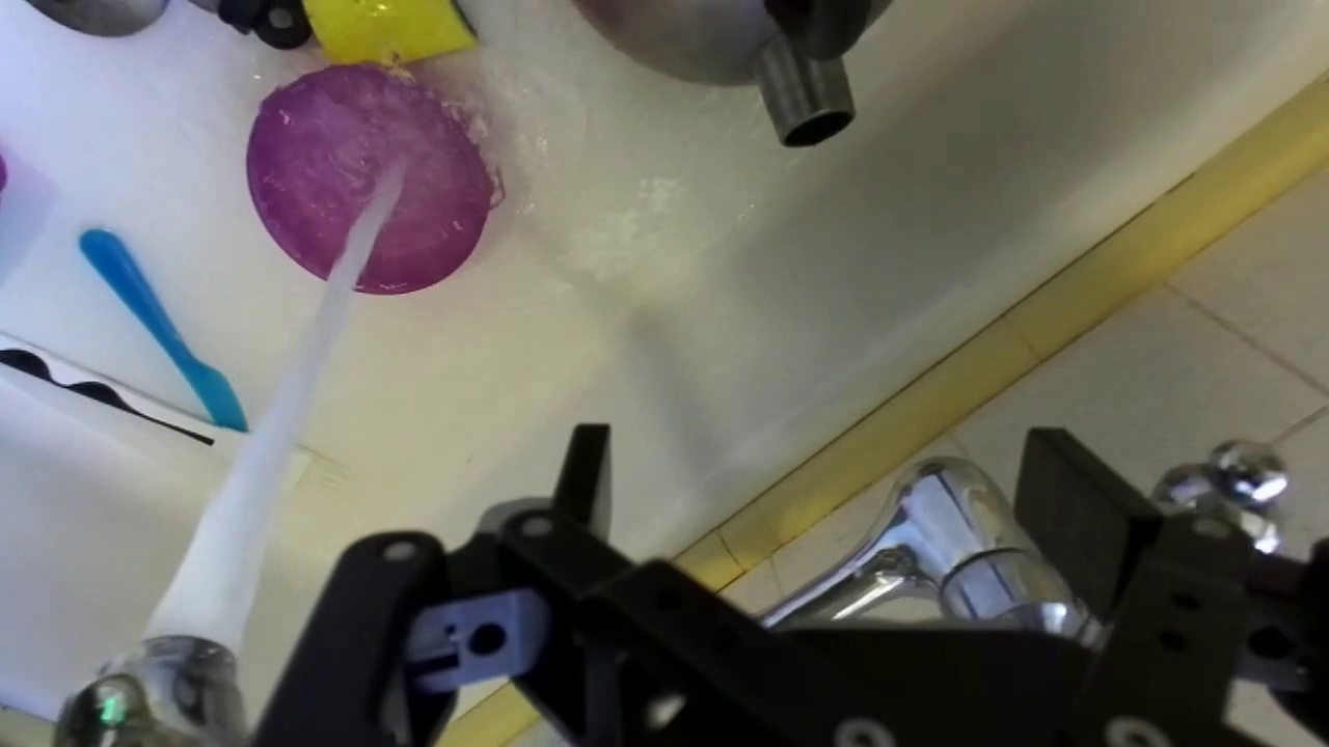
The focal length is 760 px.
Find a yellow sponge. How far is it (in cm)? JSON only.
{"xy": [385, 32], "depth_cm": 38.5}
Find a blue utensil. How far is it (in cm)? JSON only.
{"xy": [108, 255], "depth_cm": 44.3}
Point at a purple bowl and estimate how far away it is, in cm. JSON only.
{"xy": [353, 120], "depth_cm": 37.9}
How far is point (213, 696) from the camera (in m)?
0.140
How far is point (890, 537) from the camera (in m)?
0.220
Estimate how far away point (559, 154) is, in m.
0.444
